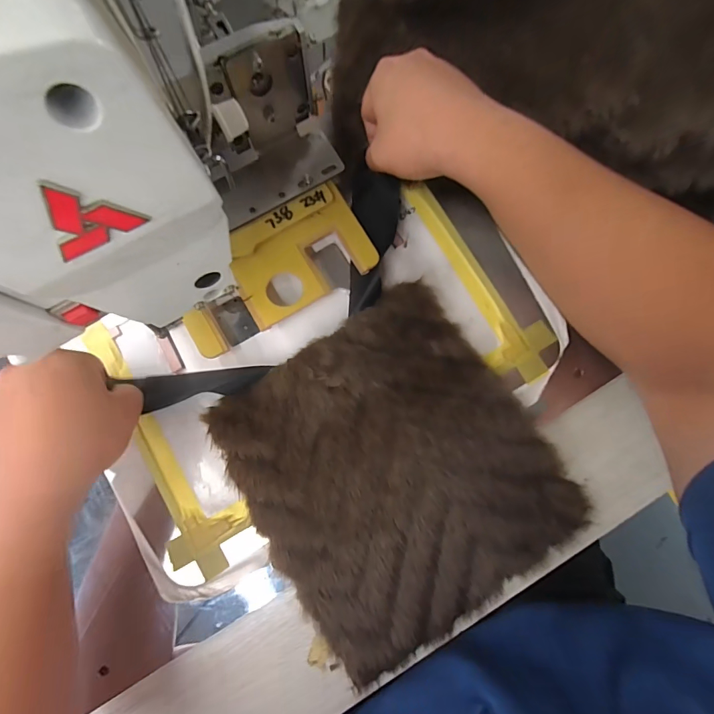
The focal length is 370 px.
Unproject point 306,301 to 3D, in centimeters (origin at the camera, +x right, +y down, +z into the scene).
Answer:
(-4.6, -5.0, 34.0)

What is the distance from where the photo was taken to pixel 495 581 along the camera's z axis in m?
0.32

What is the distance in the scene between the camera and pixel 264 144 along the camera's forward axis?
1.144 ft

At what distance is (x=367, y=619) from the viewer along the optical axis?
0.983ft

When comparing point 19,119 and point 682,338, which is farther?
point 682,338

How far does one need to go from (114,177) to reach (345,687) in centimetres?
39.4

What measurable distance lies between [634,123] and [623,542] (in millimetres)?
457

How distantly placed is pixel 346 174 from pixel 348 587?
377 millimetres

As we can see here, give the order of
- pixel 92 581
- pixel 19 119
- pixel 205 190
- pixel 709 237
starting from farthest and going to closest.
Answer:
pixel 92 581, pixel 709 237, pixel 205 190, pixel 19 119

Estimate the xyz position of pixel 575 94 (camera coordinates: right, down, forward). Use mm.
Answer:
(172, -206, 299)

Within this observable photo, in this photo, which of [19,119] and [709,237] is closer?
[19,119]

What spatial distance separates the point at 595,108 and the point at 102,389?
1.407 ft

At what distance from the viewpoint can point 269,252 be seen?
34.1 cm

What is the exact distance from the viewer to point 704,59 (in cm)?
27.3

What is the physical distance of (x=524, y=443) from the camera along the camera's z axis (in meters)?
0.32

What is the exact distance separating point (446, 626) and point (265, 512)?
0.598ft

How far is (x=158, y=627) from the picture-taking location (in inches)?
13.73

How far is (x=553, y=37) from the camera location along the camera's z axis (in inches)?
11.79

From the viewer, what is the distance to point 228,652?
31.2cm

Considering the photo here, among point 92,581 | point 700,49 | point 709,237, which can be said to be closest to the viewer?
point 709,237

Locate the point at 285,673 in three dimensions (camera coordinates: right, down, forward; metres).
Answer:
(-0.062, 0.273, 0.314)

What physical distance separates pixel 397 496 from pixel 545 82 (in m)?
0.36

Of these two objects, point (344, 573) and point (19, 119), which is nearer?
point (19, 119)
